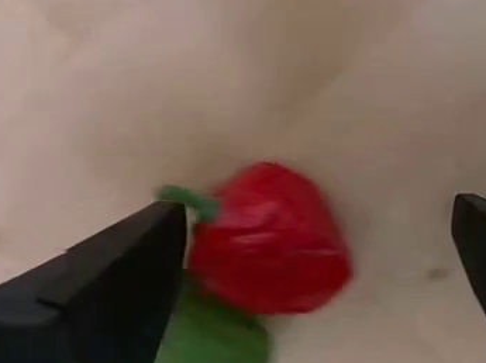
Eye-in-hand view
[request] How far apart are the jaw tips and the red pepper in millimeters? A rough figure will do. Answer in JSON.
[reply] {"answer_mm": 18}
